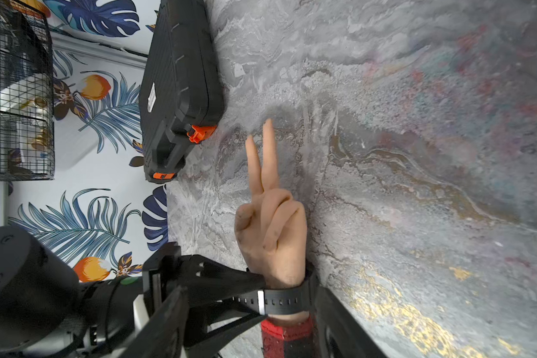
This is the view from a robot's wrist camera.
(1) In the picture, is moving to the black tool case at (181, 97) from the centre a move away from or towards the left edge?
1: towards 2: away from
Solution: 1
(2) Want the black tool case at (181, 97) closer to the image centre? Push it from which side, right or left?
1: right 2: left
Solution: 2
